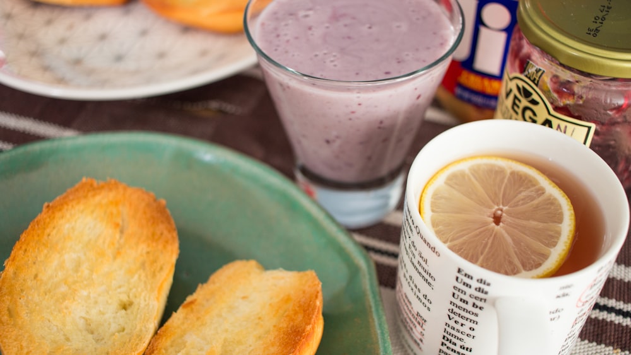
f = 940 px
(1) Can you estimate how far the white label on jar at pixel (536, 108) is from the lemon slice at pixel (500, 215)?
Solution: 5.4 cm
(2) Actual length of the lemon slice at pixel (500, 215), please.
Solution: 5.8 cm
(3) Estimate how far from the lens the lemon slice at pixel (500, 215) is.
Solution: 35.4 cm
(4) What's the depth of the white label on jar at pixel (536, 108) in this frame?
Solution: 38.0 cm
